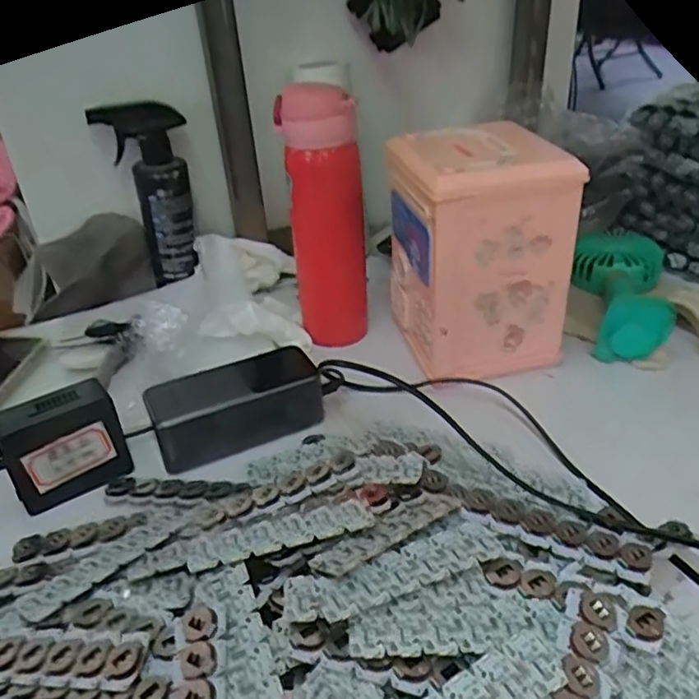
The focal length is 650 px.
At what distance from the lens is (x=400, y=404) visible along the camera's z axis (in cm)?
54.6

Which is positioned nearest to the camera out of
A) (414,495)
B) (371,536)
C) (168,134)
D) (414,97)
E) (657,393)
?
(371,536)

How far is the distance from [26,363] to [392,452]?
1.172 ft

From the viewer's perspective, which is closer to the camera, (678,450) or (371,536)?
(371,536)

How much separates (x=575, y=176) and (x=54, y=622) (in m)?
0.45

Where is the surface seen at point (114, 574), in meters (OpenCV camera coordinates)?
(-0.141, 0.135, 0.392)

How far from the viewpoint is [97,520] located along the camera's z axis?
0.45m

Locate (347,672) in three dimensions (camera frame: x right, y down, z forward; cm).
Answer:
(-0.1, 15.9, 32.1)

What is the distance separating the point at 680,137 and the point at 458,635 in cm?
57.5

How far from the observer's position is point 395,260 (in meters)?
0.61

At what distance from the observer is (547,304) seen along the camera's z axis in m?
0.54

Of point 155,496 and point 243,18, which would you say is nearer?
point 155,496

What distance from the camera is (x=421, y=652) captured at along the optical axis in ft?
1.06

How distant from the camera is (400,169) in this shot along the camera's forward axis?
543 millimetres

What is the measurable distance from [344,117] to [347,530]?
334mm

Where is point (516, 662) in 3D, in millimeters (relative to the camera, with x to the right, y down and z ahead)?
(80, 150, 312)

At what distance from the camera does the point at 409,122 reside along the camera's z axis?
32.04 inches

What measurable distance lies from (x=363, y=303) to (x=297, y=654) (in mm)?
373

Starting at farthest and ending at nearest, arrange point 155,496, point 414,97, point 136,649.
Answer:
point 414,97 > point 155,496 > point 136,649

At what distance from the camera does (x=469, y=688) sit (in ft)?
1.00

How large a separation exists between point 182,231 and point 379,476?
1.302 ft

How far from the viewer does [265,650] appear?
1.060 feet

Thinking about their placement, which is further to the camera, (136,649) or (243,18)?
(243,18)
